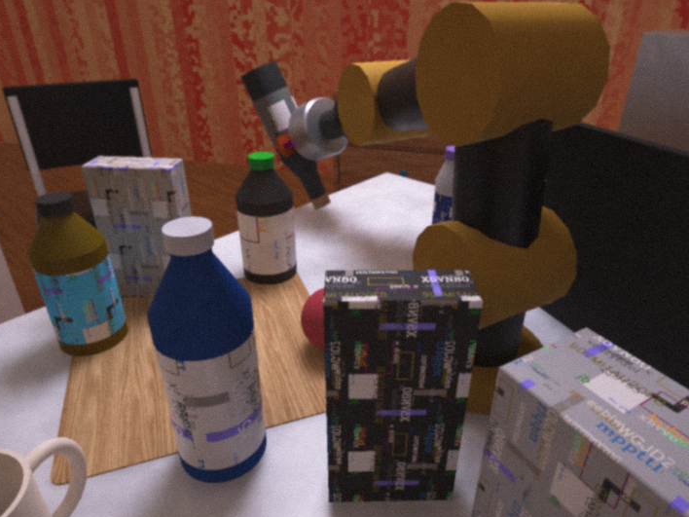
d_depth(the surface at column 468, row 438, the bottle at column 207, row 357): 0.092m
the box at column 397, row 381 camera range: 0.311m
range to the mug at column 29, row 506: 0.275m
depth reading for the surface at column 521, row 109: 0.333m
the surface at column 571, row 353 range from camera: 0.251m
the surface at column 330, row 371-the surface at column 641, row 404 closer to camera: The surface at column 641, row 404
